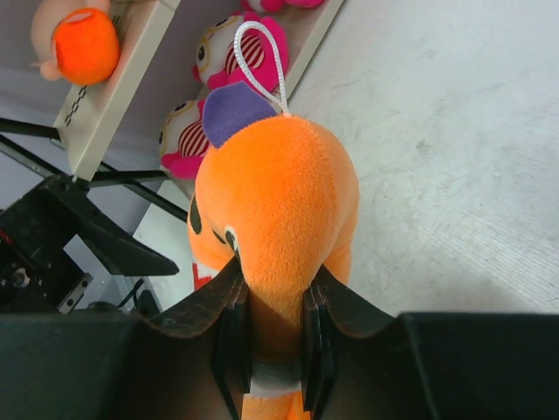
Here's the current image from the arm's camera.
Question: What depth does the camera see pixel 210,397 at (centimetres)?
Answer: Roughly 6.7 centimetres from the viewpoint.

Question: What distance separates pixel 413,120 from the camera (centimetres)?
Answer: The camera is 39.2 centimetres from pixel 413,120.

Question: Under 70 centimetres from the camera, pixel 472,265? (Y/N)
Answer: Y

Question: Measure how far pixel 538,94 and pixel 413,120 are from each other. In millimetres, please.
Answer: They're about 116 millimetres apart.

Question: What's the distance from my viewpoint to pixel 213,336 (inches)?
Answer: Estimated at 2.5 inches.

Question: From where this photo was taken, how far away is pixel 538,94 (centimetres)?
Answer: It's about 31.4 centimetres away.

